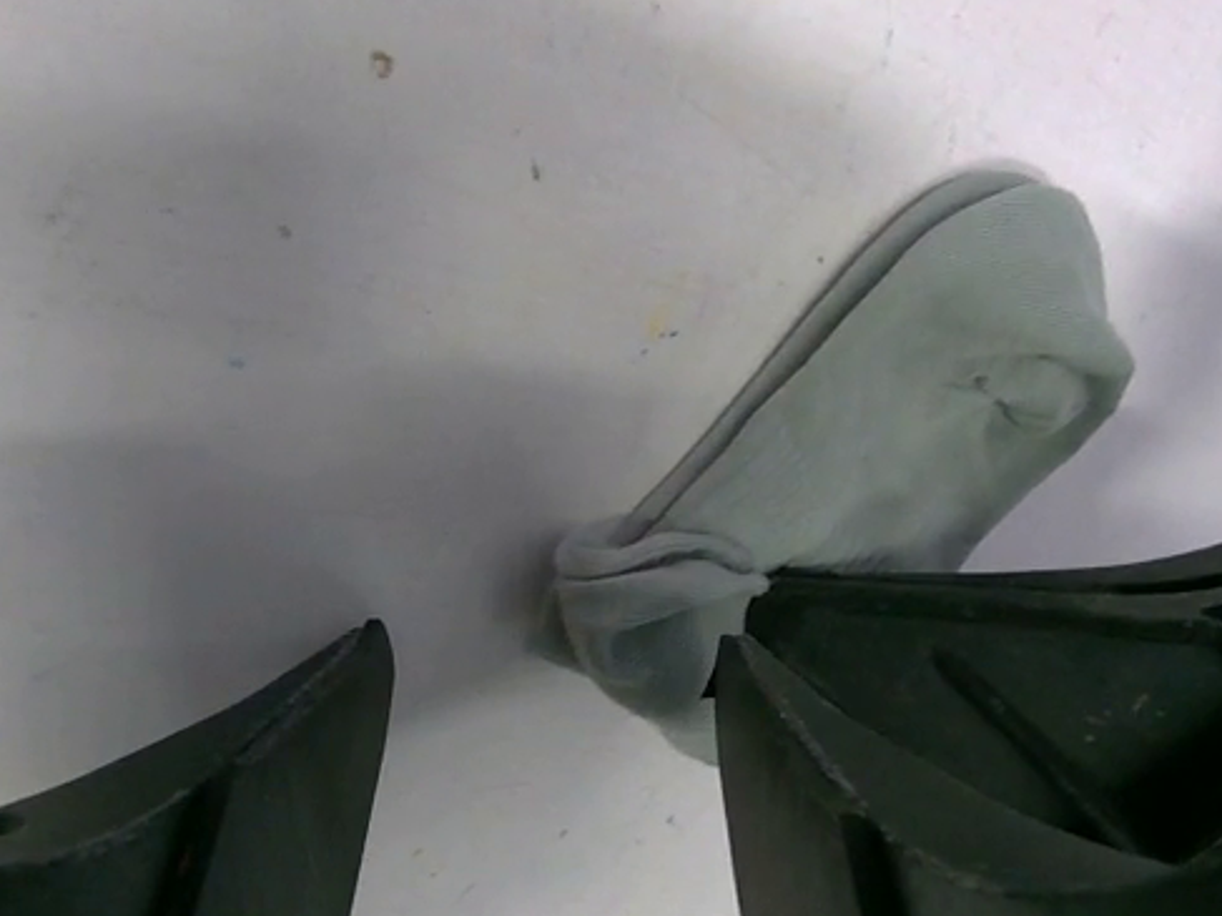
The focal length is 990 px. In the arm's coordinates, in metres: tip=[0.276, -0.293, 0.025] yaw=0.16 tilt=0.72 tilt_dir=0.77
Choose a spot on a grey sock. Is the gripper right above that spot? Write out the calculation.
Grey sock: pixel (954, 365)
Going straight down, the gripper lands at: (490, 600)
Gap right in the picture: about 0.096 m
Gap up in the picture: about 0.026 m
Picture right, in the arm's axes = (cos(yaw), sin(yaw)) = (cos(0.16), sin(0.16)) = (0.987, 0.159)
Picture up, in the arm's axes = (-sin(yaw), cos(yaw)) = (-0.159, 0.987)
Move = gap right * picture right + gap up * picture up = 0.096 * (0.987, 0.159) + 0.026 * (-0.159, 0.987) = (0.091, 0.041) m
Goal = tip + move = (0.276, -0.293) + (0.091, 0.041) = (0.367, -0.252) m
Distance to move = sqrt(0.091^2 + 0.041^2) = 0.100 m
Lined up (within 0.02 m)? 0.100 >= 0.02, so no
